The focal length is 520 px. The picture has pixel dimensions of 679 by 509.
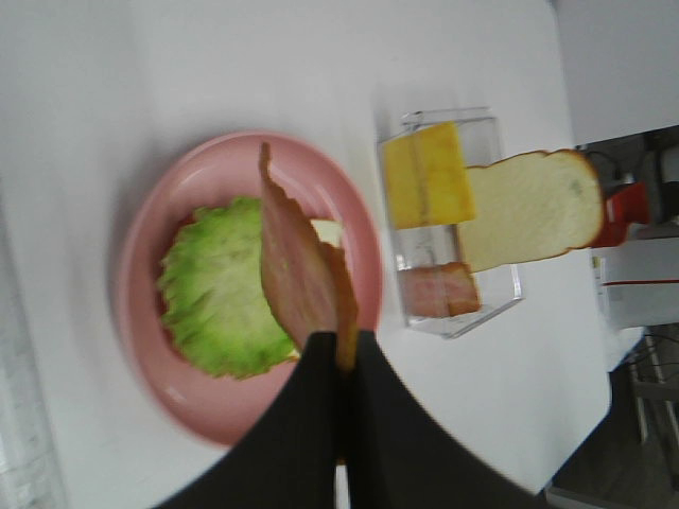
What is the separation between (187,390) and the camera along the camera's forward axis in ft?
1.10

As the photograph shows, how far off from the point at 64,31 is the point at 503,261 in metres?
0.41

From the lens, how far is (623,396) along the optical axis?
2.65 m

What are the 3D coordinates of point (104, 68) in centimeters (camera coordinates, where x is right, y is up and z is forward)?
(-14.2, 9.9, 32.2)

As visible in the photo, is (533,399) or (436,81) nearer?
(436,81)

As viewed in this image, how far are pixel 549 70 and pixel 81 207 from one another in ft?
2.08

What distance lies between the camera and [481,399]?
55.9 centimetres

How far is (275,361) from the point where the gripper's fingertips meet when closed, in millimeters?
246

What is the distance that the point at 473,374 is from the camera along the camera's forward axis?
554mm

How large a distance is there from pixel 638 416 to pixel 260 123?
3.04m

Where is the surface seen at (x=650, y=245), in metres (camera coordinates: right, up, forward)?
(1.131, -0.053, 1.910)

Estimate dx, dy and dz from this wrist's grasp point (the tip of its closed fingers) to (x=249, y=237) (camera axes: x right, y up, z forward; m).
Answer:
(-0.058, 0.028, 0.227)

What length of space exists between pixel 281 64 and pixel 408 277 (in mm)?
214

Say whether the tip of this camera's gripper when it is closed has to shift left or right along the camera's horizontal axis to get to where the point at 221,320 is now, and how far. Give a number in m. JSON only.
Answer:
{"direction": "left", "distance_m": 0.073}

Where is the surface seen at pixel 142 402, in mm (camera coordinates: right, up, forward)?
(-119, -105, 322)

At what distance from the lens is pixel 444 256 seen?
1.736ft

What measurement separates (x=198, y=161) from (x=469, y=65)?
1.221 ft

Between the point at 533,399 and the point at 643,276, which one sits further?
the point at 643,276

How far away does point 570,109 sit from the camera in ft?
2.51

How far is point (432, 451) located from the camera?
0.236 ft

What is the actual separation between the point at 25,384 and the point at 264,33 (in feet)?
0.93

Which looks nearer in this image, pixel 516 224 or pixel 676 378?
pixel 516 224

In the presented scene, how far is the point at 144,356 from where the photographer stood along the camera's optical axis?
31.2 cm

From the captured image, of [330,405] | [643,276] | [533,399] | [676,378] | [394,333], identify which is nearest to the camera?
[330,405]

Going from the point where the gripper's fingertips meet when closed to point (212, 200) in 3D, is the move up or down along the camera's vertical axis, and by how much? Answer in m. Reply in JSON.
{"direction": "up", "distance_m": 0.052}

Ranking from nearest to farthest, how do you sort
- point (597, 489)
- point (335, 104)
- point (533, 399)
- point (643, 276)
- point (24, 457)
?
point (24, 457), point (335, 104), point (533, 399), point (643, 276), point (597, 489)

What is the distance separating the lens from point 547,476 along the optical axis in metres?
0.64
